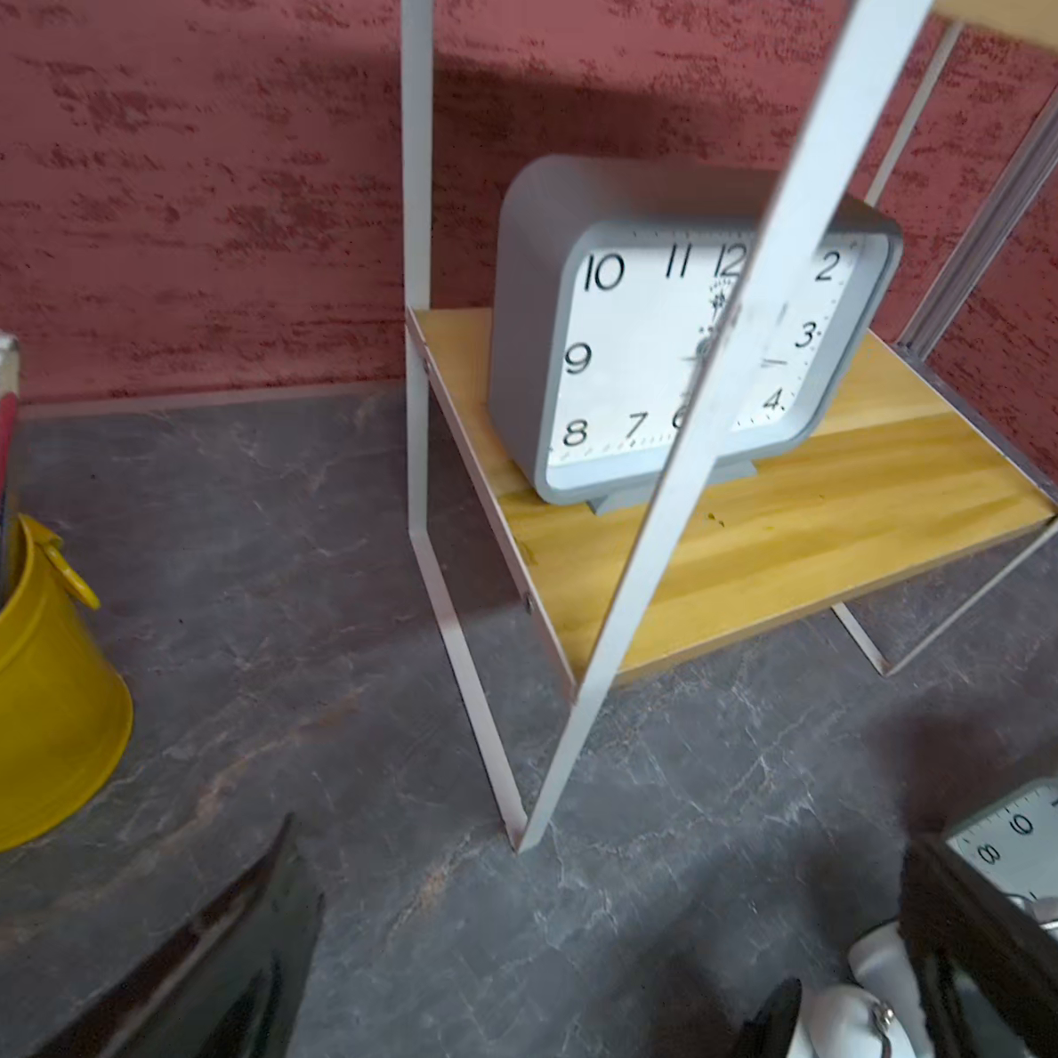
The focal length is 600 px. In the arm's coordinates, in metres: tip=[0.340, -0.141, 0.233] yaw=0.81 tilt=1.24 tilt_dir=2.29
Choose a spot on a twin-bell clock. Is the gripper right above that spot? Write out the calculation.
Twin-bell clock: pixel (853, 1021)
Spot straight below the gripper: (478, 1041)
Gap right in the picture ≈ 0.118 m
Gap up in the picture ≈ -0.002 m
Picture right, in the arm's axes = (cos(yaw), sin(yaw)) = (cos(0.81), sin(0.81)) = (0.689, 0.724)
Picture up, in the arm's axes = (-sin(yaw), cos(yaw)) = (-0.724, 0.689)
Move = gap right × picture right + gap up × picture up = 0.118 × (0.689, 0.724) + (-0.002) × (-0.724, 0.689) = (0.083, 0.084) m
Goal = tip + move = (0.340, -0.141) + (0.083, 0.084) = (0.423, -0.057) m
Length of the move = √(0.083² + 0.084²) = 0.118 m
Lined up (within 0.02 m)? 0.118 ≥ 0.02, so no
